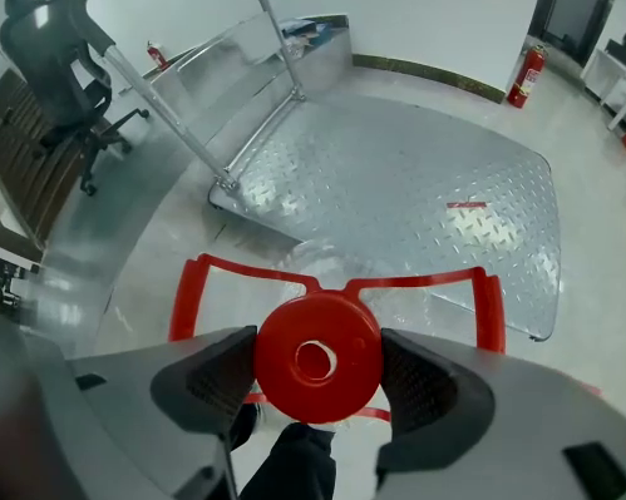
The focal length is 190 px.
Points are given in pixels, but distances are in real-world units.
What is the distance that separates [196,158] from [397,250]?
0.645 m

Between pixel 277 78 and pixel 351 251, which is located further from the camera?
pixel 277 78

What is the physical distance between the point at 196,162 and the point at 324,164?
41.1 centimetres

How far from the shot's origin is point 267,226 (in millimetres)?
498

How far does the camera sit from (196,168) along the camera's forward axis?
0.535 meters

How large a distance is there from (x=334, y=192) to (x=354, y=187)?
0.054 m

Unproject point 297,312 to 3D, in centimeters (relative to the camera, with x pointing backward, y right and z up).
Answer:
(-8.6, -0.7, -2.9)

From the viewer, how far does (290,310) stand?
0.087 meters

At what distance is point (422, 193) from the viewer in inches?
16.53

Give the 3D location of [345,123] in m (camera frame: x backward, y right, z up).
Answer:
(-0.551, 0.107, 0.423)

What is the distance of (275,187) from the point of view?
523mm

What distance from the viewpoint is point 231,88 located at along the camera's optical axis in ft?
1.506

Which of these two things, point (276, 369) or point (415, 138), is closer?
point (276, 369)

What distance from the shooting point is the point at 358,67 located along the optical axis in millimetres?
975

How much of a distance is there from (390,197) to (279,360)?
0.447 m

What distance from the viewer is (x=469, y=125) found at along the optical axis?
0.458m

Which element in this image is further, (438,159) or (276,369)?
(438,159)
